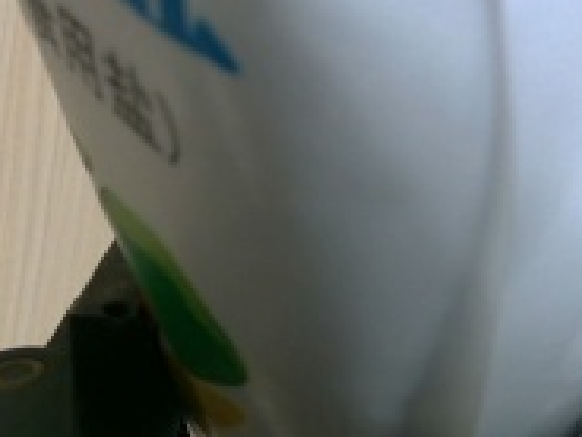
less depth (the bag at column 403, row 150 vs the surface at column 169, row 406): the bag at column 403, row 150
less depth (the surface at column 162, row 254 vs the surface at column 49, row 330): the surface at column 162, row 254
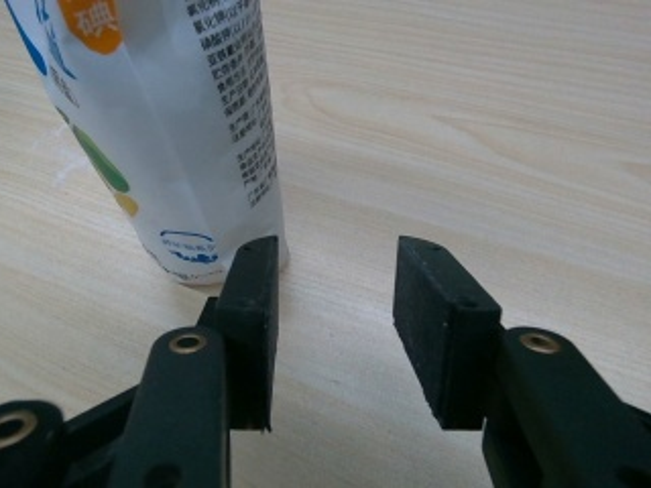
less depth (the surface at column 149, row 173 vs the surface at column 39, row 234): the surface at column 149, row 173
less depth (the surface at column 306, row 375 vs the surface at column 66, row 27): the surface at column 66, row 27
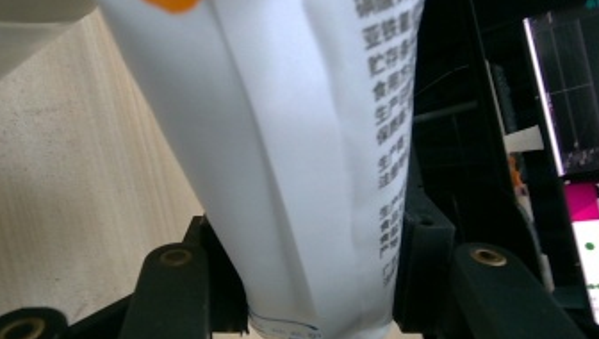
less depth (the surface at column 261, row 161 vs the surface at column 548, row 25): the surface at column 261, row 161
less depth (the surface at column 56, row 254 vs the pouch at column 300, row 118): the pouch at column 300, row 118
